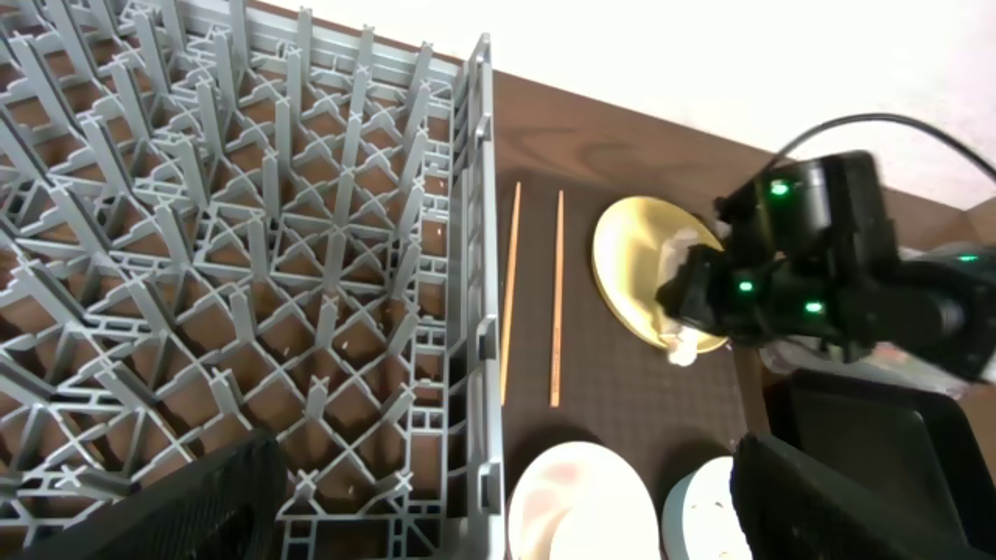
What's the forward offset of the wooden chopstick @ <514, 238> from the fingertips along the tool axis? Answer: 15.8 inches along the approach axis.
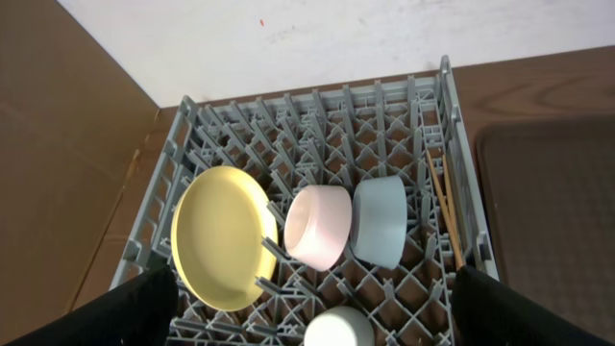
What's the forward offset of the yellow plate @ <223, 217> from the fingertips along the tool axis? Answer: 11.1 inches along the approach axis.
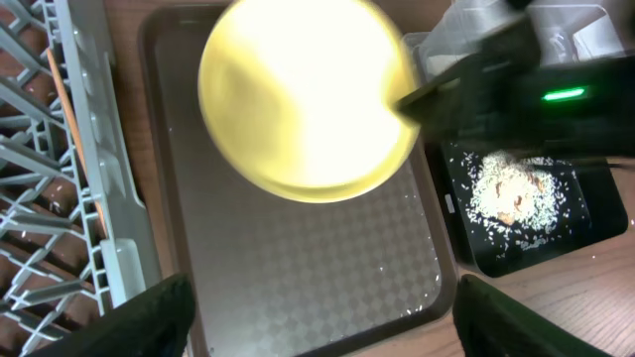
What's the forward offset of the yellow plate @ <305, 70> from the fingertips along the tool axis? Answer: 9.3 inches along the approach axis.
